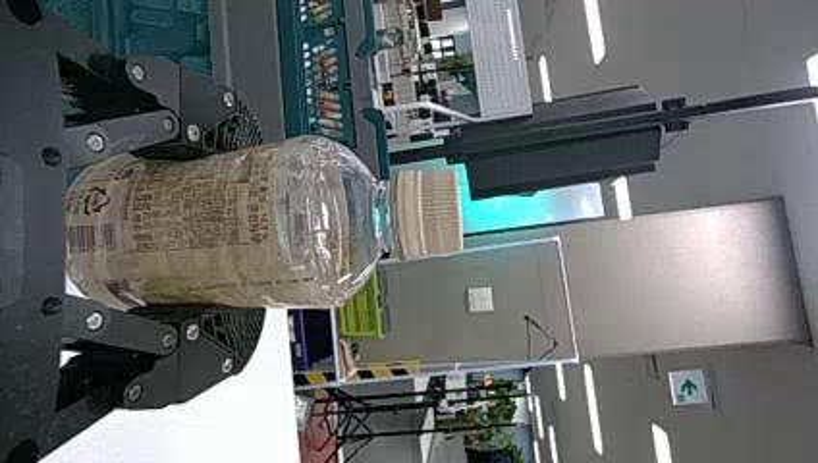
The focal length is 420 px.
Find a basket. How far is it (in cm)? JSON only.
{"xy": [327, 56], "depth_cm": 58.6}
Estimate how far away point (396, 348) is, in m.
2.262
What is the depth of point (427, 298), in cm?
226.0
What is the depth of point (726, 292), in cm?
204.5
